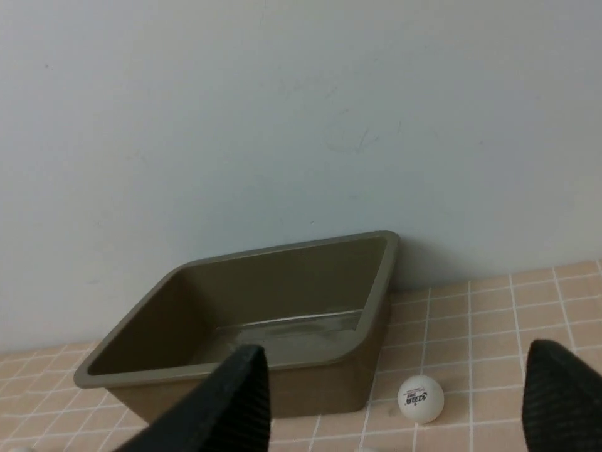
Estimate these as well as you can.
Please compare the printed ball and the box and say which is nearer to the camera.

the printed ball

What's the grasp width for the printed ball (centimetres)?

4.0 centimetres

